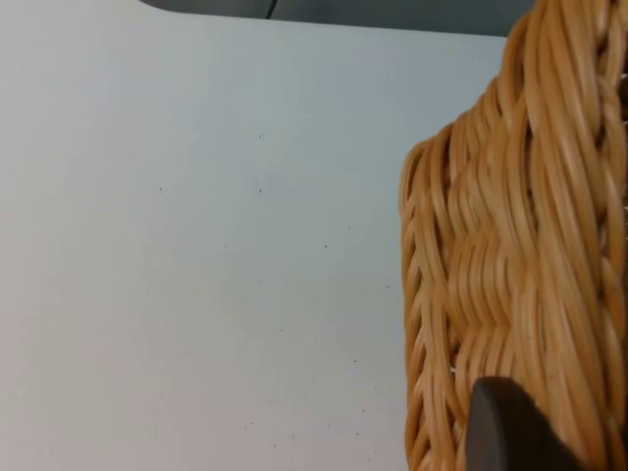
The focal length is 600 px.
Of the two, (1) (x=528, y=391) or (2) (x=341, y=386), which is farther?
(2) (x=341, y=386)

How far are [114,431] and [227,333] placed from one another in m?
0.07

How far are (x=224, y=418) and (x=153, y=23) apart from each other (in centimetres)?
25.4

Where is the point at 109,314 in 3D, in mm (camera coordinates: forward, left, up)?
(292, 100, -33)

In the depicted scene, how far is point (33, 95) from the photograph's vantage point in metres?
0.33

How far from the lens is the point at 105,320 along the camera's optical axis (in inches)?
11.42

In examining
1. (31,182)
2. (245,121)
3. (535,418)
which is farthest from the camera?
(245,121)

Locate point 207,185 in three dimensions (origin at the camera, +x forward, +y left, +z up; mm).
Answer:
(345, 63, 35)

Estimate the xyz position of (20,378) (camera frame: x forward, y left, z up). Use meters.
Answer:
(0.265, 0.130, -0.058)

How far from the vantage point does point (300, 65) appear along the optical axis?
40.9 centimetres

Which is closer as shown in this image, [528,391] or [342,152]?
[528,391]

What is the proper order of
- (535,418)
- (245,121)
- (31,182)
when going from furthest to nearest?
(245,121), (31,182), (535,418)

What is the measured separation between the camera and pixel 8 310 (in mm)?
276

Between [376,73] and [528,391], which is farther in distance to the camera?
[376,73]

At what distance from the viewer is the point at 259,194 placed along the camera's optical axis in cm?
35.5

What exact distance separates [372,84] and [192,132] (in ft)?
0.43

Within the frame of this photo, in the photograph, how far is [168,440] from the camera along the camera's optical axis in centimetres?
27.5

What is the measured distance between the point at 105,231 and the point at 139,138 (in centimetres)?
6.3

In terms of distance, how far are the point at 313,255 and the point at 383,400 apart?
3.53 inches

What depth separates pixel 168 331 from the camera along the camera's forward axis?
0.978 feet

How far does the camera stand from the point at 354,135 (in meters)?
0.40

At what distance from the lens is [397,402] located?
0.32 m

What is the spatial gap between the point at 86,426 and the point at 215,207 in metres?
0.13
